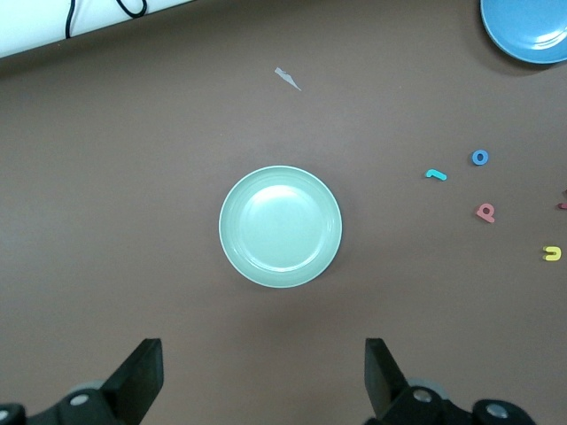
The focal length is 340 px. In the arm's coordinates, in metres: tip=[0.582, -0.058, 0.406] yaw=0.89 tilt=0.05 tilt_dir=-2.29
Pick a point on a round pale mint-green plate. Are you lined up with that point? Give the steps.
Round pale mint-green plate: at (280, 225)
Spot straight below the gripper: (293, 232)
Offset right in the image ≈ -0.022 m
Offset up in the image ≈ 0.013 m
Image right, in the arm's axes = (cos(yaw), sin(yaw)) = (cos(0.89), sin(0.89)) = (0.629, 0.777)
Image up, in the arm's axes = (-sin(yaw), cos(yaw)) = (-0.777, 0.629)
Move = offset right × image right + offset up × image up = -0.022 × (0.629, 0.777) + 0.013 × (-0.777, 0.629) = (-0.024, -0.009) m
Goal = tip + move = (0.582, -0.058) + (-0.024, -0.009) = (0.558, -0.067) m
Distance to move = √((-0.024)² + (-0.009)²) = 0.026 m
Lined up (within 0.02 m)? 0.026 ≥ 0.02, so no
